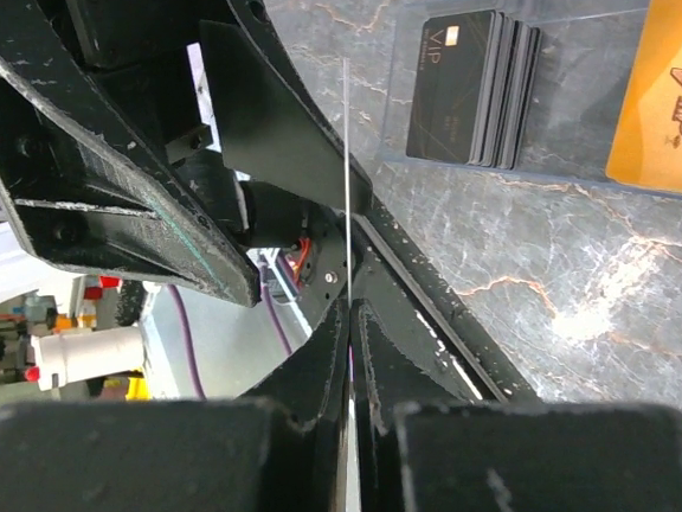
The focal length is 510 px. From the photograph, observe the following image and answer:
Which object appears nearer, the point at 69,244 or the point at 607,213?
the point at 69,244

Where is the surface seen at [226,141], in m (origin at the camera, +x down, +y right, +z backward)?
(-0.046, -0.046, -0.206)

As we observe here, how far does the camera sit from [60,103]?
0.13 metres

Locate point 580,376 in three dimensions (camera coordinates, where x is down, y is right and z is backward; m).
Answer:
(0.069, 0.137, -0.288)

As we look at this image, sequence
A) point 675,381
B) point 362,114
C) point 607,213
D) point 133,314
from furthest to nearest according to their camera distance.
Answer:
1. point 133,314
2. point 362,114
3. point 607,213
4. point 675,381

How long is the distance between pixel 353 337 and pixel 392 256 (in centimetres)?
30.7

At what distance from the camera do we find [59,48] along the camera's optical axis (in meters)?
0.13

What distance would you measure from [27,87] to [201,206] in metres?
0.05

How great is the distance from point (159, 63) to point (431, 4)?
254mm

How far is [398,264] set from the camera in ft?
1.34

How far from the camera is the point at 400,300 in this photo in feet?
1.32

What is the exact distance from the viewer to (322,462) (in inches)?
1.92

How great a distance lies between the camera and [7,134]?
148mm

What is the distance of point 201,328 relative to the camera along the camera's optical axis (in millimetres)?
719

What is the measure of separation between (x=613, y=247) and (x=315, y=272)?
10.72 inches

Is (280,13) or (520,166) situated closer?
(520,166)

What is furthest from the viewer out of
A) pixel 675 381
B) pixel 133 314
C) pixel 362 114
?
pixel 133 314

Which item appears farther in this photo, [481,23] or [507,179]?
[507,179]

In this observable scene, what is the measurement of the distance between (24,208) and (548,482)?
17.0 cm

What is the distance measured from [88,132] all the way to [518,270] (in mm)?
260

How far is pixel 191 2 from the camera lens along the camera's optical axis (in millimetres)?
181

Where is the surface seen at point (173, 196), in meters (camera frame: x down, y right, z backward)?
(-0.016, -0.045, -0.139)

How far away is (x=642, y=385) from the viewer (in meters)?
0.26
